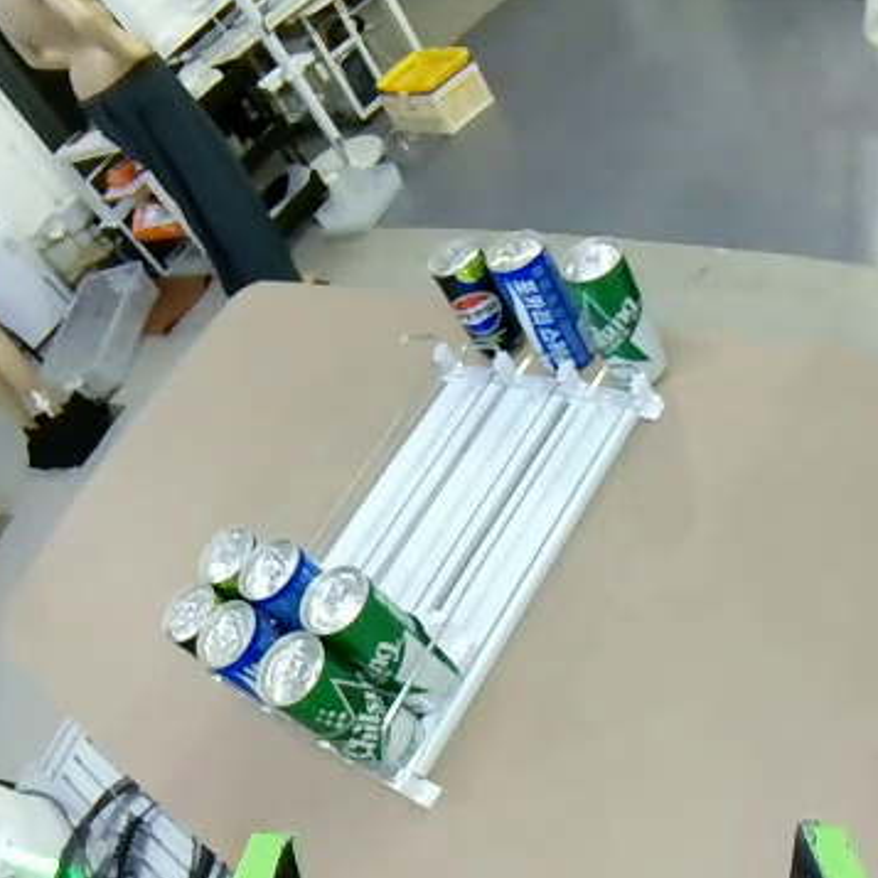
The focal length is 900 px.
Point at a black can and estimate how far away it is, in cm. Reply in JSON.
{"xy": [458, 266], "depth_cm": 76.5}
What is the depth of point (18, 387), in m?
2.67
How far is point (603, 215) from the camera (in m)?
2.45
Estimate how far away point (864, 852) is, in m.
0.50
